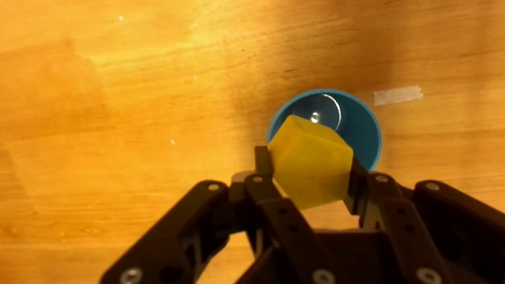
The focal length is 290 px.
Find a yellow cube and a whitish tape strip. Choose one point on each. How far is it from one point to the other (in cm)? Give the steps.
Yellow cube: at (311, 153), depth ≈ 14.1 cm
Whitish tape strip: at (405, 94), depth ≈ 26.8 cm
Gap across the image ≈ 12.4 cm
Depth gap = 26.8 − 14.1 = 12.7 cm
Total distance = √(gap across the image² + depth gap²) = √(12.4² + 12.7²) = 17.7 cm
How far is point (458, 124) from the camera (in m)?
0.268
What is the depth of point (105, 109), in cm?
32.5
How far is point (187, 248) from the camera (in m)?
0.091
